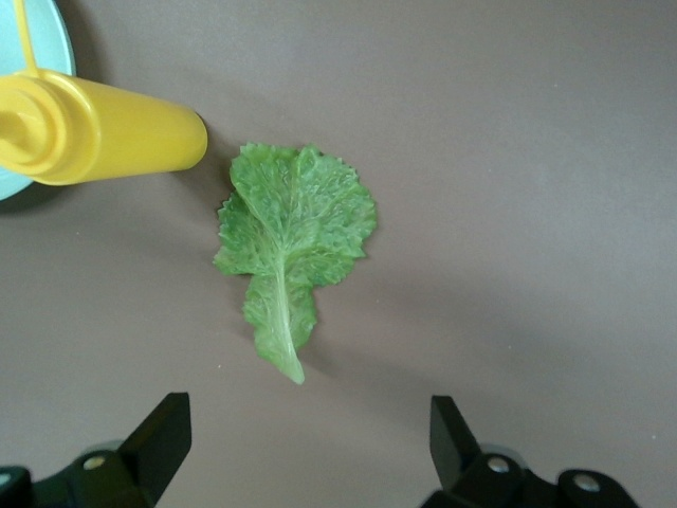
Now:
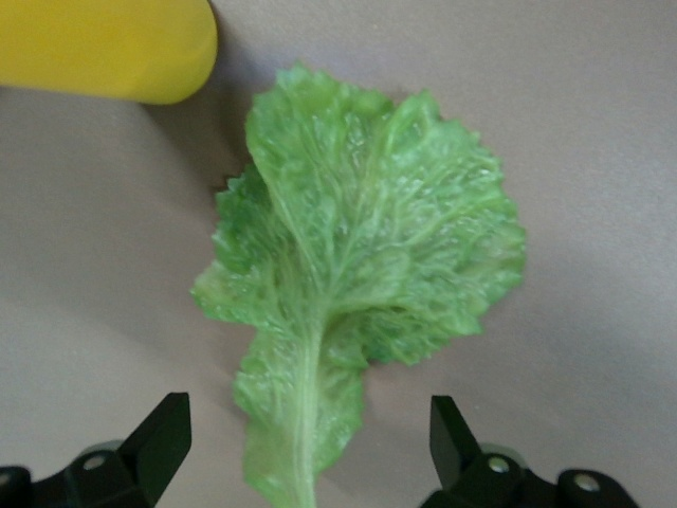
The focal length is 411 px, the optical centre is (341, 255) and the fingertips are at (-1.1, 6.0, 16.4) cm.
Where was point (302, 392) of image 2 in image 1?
[279, 300]
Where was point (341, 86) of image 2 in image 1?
[271, 147]
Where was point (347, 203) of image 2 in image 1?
[285, 202]
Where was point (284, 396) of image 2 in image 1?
[270, 306]
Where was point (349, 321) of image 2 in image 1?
[298, 264]
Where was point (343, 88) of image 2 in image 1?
[272, 148]
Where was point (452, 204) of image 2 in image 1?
[335, 194]
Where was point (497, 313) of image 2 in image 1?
[372, 245]
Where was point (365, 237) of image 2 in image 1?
[296, 217]
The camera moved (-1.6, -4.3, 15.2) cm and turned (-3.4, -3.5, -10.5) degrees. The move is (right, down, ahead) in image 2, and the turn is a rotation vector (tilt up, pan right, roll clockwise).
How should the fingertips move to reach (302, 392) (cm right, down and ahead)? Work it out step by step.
Same point in image 1: (279, 300)
Lens distortion: small
Corrected for the turn = (279, 300) rotated by (3.4, 3.5, 10.5) degrees = (300, 266)
Disparity in y = 266 - 392 = -126 px
Pixels from centre = 266 - 255 = 11 px
Depth = (focal length · move down - pixels from centre · move ahead) / disparity = (411 · (-4.3) - 11 · 15.2) / (-126) = (-1767.3 - 167.2) / (-126) = -1934.5 / (-126) = 15.4 cm
Right of the camera = (x - centre x) · depth / focal length = (302 - 341) · 15.4 / 411 = -1.5 cm
Down from the camera = (y - centre y) · depth / focal length = (392 - 255) · 15.4 / 411 = 5.1 cm
From the fingertips = (right, down, depth) - fingertips = (-1.5, 5.1, 15.4) - (-1.1, 6.0, 16.4) = (-0.4, -0.9, -1.0) cm
Between the fingers? yes
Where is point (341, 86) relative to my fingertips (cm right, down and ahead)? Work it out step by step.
Same point in image 1: (271, 147)
Lens distortion: small
Corrected for the turn = (271, 147) rotated by (3.4, 3.5, 10.5) degrees = (319, 113)
Disparity in y = 113 - 86 = 27 px
Pixels from centre = 113 - 255 = -142 px
Depth = (focal length · move down - pixels from centre · move ahead) / disparity = (411 · (-4.3) - (-142) · 15.2) / 27 = (-1767.3 - (-2158.4)) / 27 = 391.1 / 27 = 14.5 cm
Right of the camera = (x - centre x) · depth / focal length = (341 - 341) · 14.5 / 411 = 0.0 cm
Down from the camera = (y - centre y) · depth / focal length = (86 - 255) · 14.5 / 411 = -6.0 cm
From the fingertips = (right, down, depth) - fingertips = (0.0, -6.0, 14.5) - (-1.1, 6.0, 16.4) = (1.1, -12.0, -1.9) cm
Between the fingers? no
